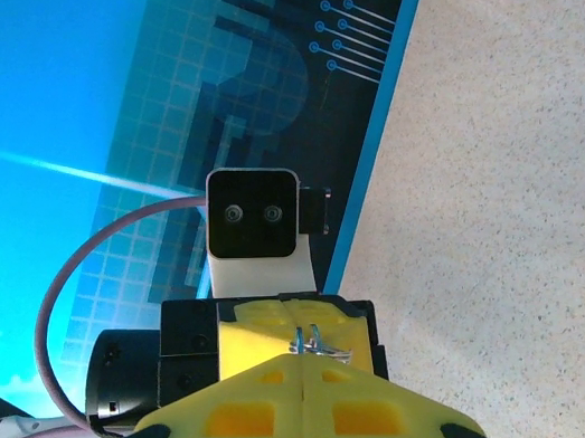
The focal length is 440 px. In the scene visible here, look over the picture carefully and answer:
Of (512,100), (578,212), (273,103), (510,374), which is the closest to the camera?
(578,212)

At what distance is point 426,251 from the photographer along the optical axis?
535 mm

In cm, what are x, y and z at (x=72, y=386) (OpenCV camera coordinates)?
(-36.1, 27.4, 71.8)

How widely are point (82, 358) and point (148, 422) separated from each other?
751 millimetres

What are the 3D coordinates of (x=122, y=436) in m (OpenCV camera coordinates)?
(-0.099, 0.127, 0.255)

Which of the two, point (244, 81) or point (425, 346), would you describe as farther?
point (244, 81)

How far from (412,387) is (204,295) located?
0.391 m

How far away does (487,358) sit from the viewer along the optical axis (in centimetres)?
41.1

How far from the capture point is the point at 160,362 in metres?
0.187

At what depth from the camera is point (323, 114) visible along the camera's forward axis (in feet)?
2.549

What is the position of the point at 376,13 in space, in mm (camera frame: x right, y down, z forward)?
(151, -370, 778)

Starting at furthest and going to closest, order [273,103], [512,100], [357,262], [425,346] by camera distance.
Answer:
[273,103] → [357,262] → [425,346] → [512,100]

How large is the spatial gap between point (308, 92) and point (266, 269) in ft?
2.008

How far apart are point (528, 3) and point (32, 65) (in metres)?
0.663

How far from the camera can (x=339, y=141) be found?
2.600 ft

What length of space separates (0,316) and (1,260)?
88 millimetres

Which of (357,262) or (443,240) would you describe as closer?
(443,240)

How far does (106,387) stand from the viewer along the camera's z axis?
244 mm

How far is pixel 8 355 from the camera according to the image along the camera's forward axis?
0.686 meters

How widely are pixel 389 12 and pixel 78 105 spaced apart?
1.822 feet

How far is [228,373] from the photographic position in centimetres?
13.3

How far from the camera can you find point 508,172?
0.440 meters

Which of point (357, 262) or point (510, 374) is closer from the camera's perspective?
point (510, 374)
